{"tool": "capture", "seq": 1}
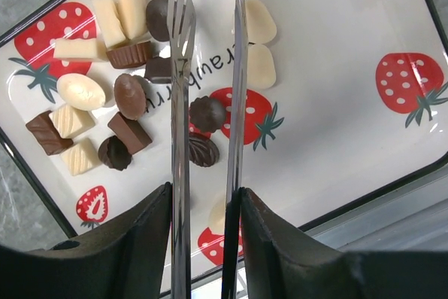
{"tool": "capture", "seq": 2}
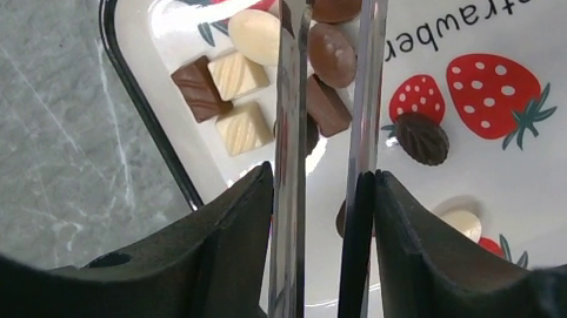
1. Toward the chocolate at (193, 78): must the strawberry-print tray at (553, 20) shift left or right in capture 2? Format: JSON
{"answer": "left"}
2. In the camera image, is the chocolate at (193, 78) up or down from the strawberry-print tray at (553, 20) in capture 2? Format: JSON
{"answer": "down"}
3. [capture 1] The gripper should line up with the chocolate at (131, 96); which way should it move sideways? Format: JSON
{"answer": "left"}
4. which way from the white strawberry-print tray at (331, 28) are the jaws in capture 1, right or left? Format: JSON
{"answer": "left"}
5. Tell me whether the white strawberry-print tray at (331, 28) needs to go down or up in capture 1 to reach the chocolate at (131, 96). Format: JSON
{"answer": "down"}
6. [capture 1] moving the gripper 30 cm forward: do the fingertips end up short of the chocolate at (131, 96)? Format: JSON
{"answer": false}
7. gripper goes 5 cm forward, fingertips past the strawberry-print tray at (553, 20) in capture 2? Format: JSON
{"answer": false}
